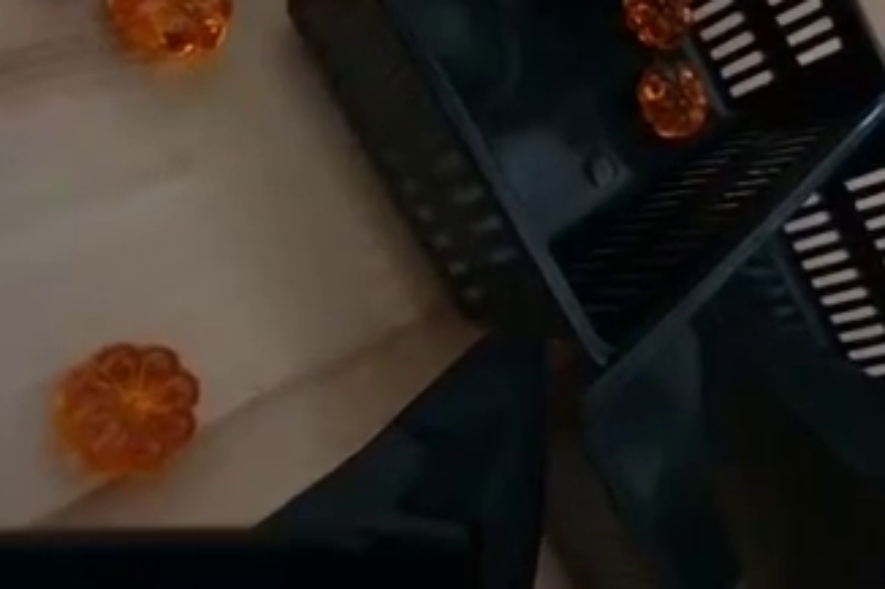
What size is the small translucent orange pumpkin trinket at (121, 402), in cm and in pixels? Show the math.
Real size ≈ 2.2 cm
Opposite edges: (84, 365), (174, 455)
Size in the image = √((174 − 84)² + (455 − 365)²) = 127 px
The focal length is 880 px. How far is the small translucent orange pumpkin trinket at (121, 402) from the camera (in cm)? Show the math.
Depth = focal length × real size ÷ size in the image = 880 × 2.2 ÷ 127 = 15.2 cm
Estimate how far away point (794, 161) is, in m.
0.232
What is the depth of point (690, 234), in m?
0.209
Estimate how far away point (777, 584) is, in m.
0.079
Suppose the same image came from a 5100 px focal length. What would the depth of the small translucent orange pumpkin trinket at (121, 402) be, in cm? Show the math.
Depth = focal length × real size ÷ size in the image = 5100 × 2.2 ÷ 127 = 88.3 cm
